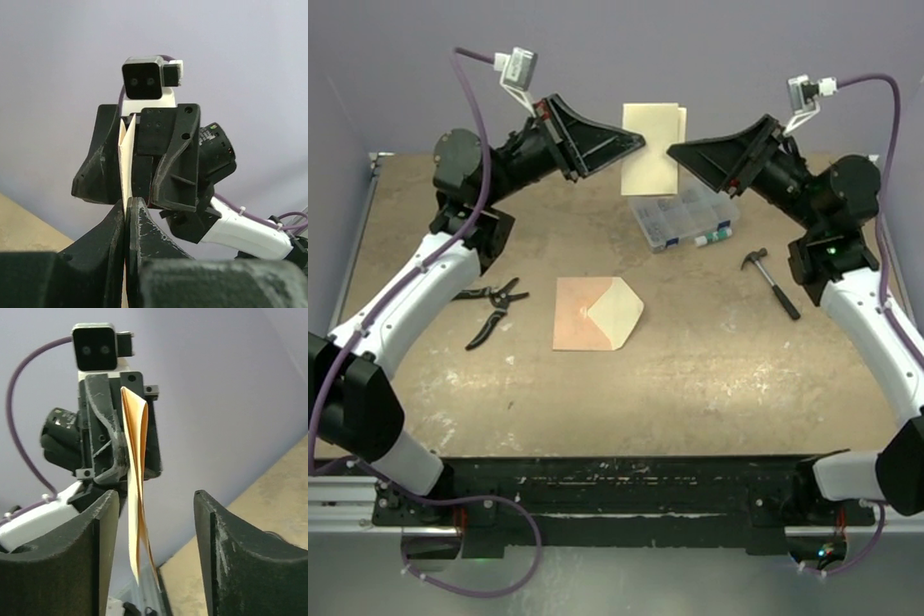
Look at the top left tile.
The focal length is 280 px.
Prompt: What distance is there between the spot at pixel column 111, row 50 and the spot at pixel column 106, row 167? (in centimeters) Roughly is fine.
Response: 48 centimeters

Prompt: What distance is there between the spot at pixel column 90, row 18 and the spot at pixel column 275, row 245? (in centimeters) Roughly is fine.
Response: 61 centimeters

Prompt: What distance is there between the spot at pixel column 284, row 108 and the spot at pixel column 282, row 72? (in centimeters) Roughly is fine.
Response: 9 centimeters

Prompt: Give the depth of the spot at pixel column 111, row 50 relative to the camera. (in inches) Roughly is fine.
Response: 26 inches

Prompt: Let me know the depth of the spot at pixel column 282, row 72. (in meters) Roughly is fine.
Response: 0.68 meters

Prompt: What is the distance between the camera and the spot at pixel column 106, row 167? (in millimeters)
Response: 260 millimeters

